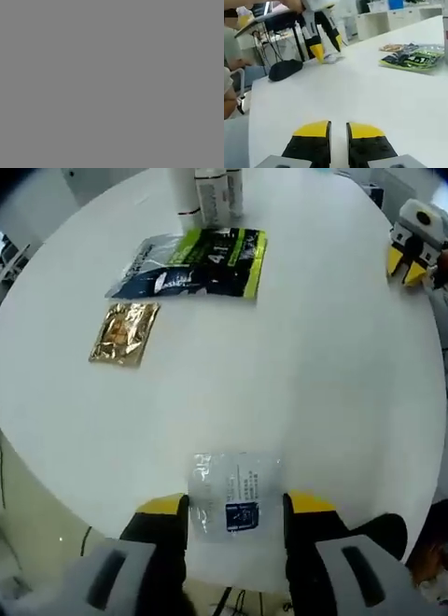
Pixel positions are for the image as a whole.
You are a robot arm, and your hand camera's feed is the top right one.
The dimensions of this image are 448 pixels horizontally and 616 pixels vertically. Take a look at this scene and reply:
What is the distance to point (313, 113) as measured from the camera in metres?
0.193

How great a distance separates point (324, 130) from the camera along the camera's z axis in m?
0.102

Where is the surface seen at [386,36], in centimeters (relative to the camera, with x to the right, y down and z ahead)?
(18.9, -17.0, 50.5)

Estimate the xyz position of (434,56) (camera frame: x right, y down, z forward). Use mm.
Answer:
(191, -45, 237)

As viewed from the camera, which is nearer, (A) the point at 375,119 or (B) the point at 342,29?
(A) the point at 375,119

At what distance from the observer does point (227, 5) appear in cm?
23.8

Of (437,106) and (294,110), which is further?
(294,110)

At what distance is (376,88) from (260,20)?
1.247ft

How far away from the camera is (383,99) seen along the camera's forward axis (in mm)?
183

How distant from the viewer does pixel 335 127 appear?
0.160 m

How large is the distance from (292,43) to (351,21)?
292.1 cm

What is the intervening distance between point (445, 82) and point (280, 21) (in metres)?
0.614

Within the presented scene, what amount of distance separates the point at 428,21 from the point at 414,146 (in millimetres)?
773

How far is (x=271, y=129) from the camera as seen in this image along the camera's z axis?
17.5cm

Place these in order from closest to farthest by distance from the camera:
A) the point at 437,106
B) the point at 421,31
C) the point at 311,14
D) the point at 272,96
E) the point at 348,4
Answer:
the point at 437,106, the point at 272,96, the point at 311,14, the point at 421,31, the point at 348,4

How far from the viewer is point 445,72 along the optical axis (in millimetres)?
187

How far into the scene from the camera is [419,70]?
21.6 centimetres

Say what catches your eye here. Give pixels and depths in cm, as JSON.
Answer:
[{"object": "table", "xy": [392, 103], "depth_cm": 17.1}]
